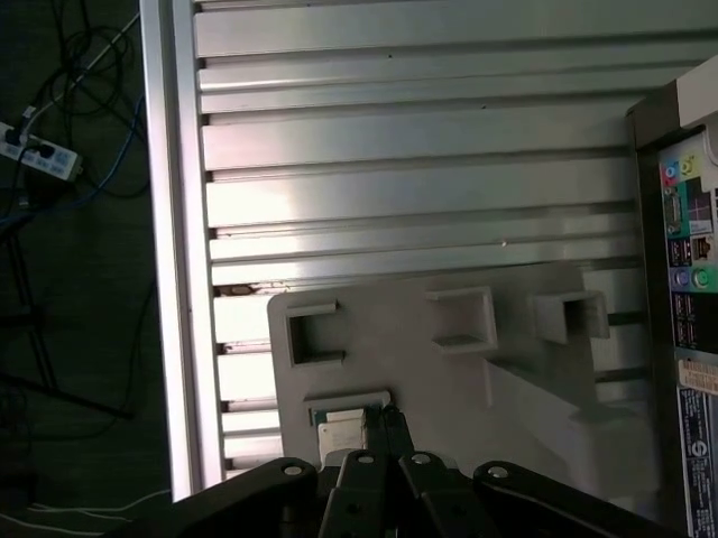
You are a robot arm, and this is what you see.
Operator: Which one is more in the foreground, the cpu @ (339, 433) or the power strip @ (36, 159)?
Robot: the cpu
